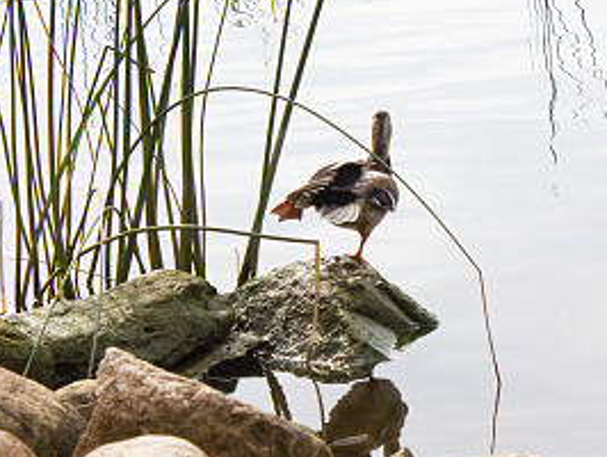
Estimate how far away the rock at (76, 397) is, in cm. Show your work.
Edge pixels: (54, 392), (95, 392)
Real size ~ 11.1 cm
Size in pixels = 95 - 54 = 41 px
Focal length ~ 1540 px
Distance = focal length * real size / size in pixels = 1540 * 11.1 / 41 = 416.9 cm
